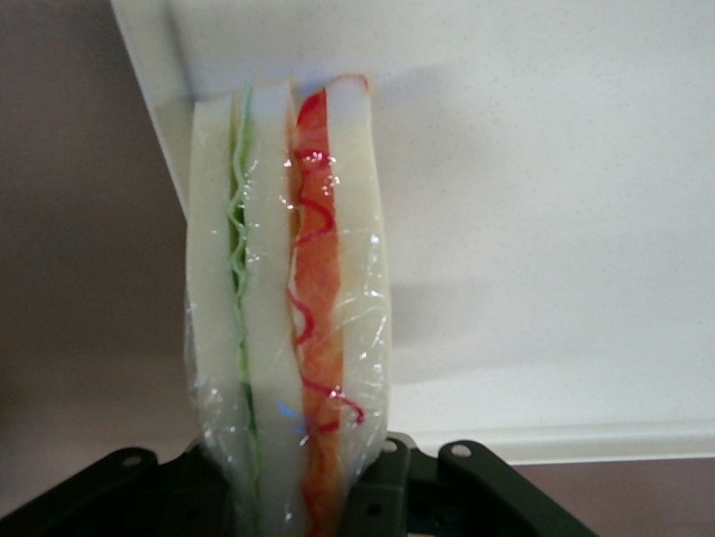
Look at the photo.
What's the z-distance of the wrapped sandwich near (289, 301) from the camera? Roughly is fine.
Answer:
Somewhere near 11 cm.
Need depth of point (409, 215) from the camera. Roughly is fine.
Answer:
Maybe 17 cm.
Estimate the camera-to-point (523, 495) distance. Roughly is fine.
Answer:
It's roughly 10 cm from the lens.
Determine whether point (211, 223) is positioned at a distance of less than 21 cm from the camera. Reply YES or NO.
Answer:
YES.
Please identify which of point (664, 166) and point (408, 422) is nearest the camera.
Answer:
Point (664, 166), it seems.
